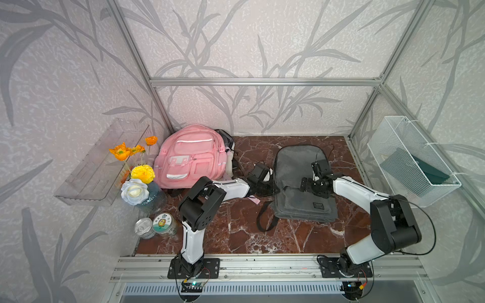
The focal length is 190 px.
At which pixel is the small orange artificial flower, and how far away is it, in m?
(151, 140), 0.751 m
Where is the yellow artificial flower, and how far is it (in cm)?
(145, 172), 68.3 cm
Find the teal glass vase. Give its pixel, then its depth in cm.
(156, 200), 95.2 cm
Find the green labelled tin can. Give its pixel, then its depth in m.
(165, 224), 0.782 m
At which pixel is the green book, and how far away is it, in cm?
(432, 175), 64.1 cm
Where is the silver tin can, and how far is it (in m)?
(143, 226), 0.809 m
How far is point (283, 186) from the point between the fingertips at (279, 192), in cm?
3.8
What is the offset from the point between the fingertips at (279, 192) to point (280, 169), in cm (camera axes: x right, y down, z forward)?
1.6, -10.5, 8.3
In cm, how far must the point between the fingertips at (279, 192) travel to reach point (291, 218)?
13.7
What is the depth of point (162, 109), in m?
1.087
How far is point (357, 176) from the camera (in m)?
1.041
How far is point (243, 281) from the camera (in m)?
0.728
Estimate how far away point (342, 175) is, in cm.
66.8
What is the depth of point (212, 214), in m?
0.519
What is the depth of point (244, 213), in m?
0.903
